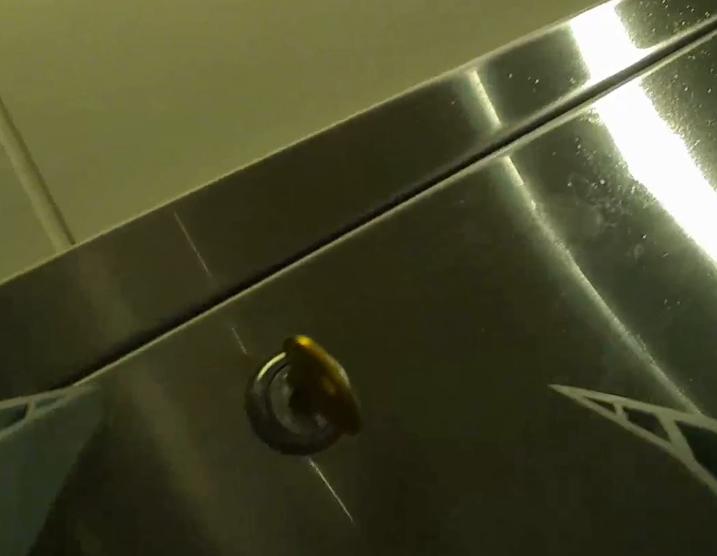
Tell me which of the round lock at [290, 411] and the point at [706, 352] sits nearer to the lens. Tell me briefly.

It looks like the round lock at [290, 411] is nearer.

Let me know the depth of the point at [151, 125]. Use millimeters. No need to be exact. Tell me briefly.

The point at [151, 125] sits about 155mm away.

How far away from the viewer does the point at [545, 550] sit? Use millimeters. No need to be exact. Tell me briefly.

Close to 150mm.

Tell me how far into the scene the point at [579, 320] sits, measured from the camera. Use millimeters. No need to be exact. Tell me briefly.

It's roughly 169mm from the lens.

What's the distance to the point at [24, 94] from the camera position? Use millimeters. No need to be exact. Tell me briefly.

Approximately 149mm.

